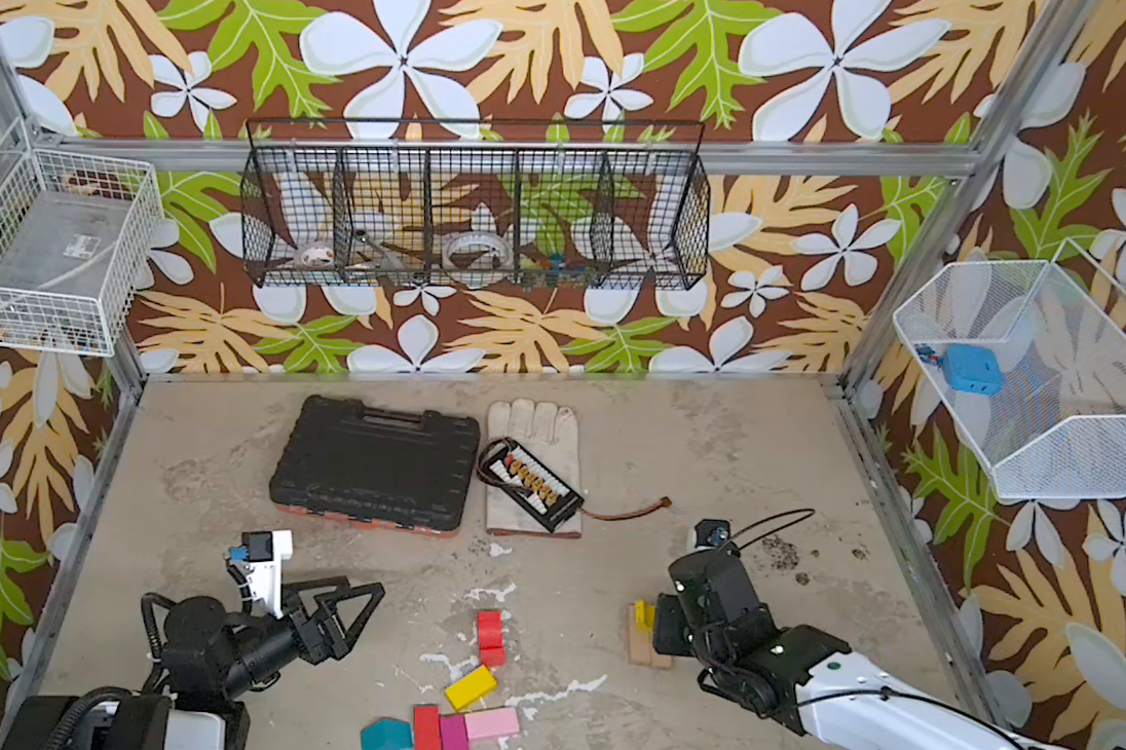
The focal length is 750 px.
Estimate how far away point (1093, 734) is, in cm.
79.1
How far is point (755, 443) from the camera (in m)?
1.153
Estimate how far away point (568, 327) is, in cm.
118.3
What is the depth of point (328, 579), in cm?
87.3
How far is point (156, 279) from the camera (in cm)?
112.3
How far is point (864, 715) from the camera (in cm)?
55.0
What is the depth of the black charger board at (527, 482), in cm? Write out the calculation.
Opposite edges: (483, 448), (571, 515)
True size ≈ 16.0 cm
Apparent size = √((571 − 483)² + (515 − 448)²) = 111 px
Depth = focal length × true size / apparent size = 750 × 16.0 / 111 = 108.1 cm
